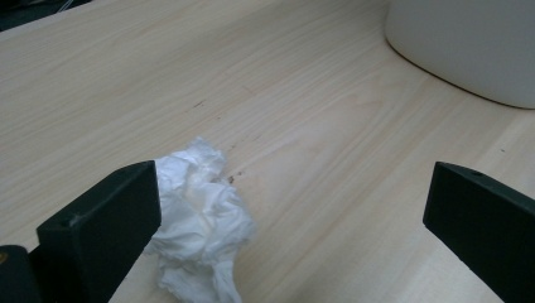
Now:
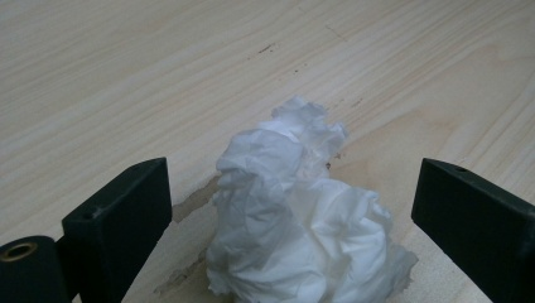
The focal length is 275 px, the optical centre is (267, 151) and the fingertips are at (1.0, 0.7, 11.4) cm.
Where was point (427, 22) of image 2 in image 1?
[312, 80]
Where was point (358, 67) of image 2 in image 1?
[261, 113]
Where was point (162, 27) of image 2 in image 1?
[127, 91]
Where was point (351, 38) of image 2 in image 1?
[259, 93]
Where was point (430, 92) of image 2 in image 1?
[308, 128]
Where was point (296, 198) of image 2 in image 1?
[192, 194]
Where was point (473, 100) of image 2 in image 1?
[335, 132]
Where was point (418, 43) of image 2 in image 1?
[304, 95]
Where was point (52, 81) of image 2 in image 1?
[45, 132]
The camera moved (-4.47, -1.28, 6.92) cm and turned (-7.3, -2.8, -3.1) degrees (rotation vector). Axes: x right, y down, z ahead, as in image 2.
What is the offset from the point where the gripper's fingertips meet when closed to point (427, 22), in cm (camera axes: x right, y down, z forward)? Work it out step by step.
Match in image 1: (312, 80)
Lens distortion: small
Corrected for the turn = (312, 80) rotated by (7.3, 2.8, 3.1) degrees = (333, 43)
Shift in x = 333 - 427 = -94 px
Pixels from centre = 333 - 267 = 66 px
Depth = (focal length * move right - pixels from centre * move ahead) / shift = (275 * (-4.47) - 66 * 6.92) / (-94) = (-1229.25 - 456.72) / (-94) = -1685.97 / (-94) = 17.9 cm
Right of the camera ≈ 10.5 cm
Down from the camera ≈ -8.6 cm
From the fingertips = (right, down, depth) - fingertips = (10.5, -8.6, 17.9) - (1.0, 0.7, 11.4) = (9.5, -9.3, 6.5) cm
Between the fingers? no
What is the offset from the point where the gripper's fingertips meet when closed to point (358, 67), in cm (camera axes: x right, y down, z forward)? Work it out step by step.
Match in image 1: (261, 113)
Lens distortion: small
Corrected for the turn = (261, 113) rotated by (7.3, 2.8, 3.1) degrees = (278, 77)
Shift in x = 278 - 358 = -80 px
Pixels from centre = 278 - 267 = 11 px
Depth = (focal length * move right - pixels from centre * move ahead) / shift = (275 * (-4.47) - 11 * 6.92) / (-80) = (-1229.25 - 76.12) / (-80) = -1305.37 / (-80) = 16.3 cm
Right of the camera = (x - centre x) * depth / focal length = (358 - 267) * 16.3 / 275 = 5.4 cm
Down from the camera = (y - centre y) * depth / focal length = (67 - 151) * 16.3 / 275 = -5.0 cm
From the fingertips = (right, down, depth) - fingertips = (5.4, -5.0, 16.3) - (1.0, 0.7, 11.4) = (4.4, -5.7, 4.9) cm
Between the fingers? no
